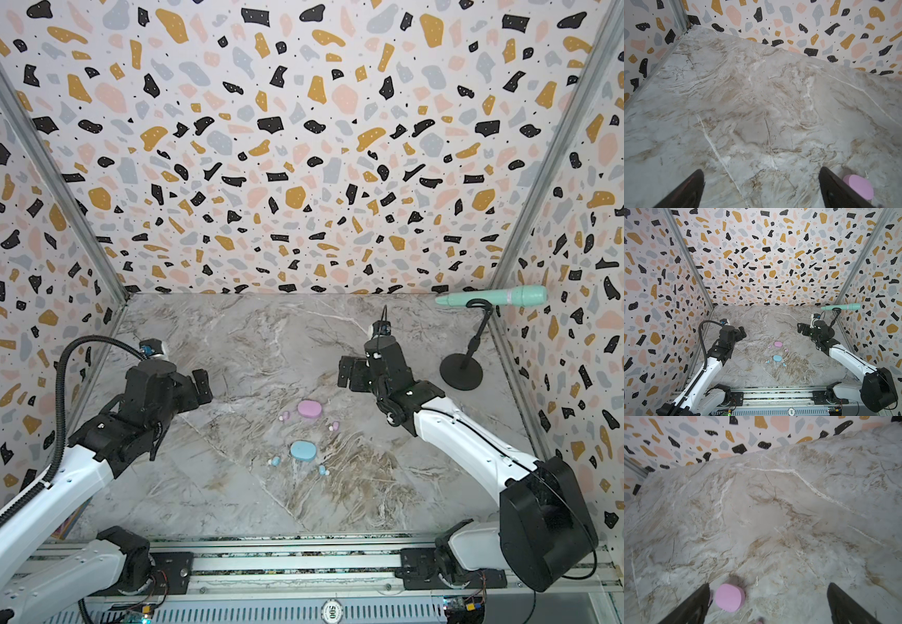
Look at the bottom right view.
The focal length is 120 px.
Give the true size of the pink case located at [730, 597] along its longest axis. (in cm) Around 6.4 cm
